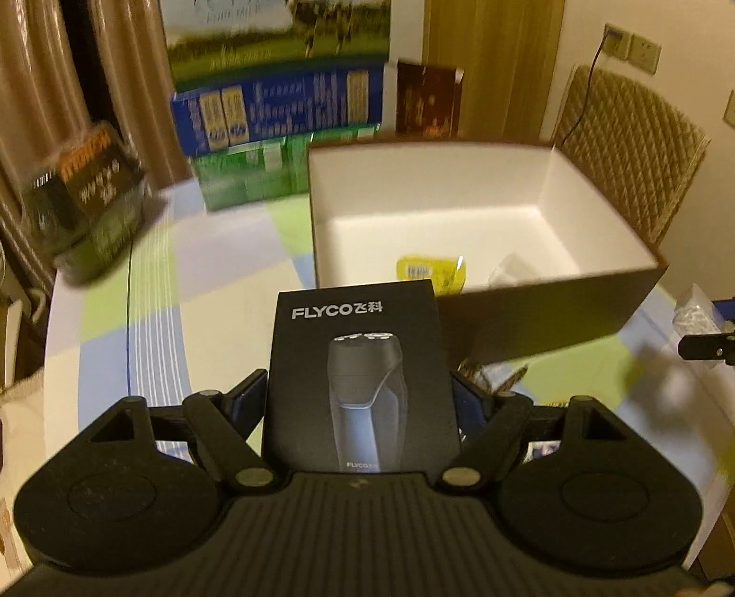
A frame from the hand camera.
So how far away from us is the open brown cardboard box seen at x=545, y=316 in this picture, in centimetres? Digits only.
27.4
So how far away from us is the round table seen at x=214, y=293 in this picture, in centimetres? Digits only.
38.1
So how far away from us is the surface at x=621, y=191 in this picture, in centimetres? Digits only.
71.6
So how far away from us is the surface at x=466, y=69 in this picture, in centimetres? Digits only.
66.4
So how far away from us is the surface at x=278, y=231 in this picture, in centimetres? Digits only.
44.9
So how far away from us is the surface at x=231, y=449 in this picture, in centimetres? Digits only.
6.9
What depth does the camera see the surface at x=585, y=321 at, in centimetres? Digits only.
29.9
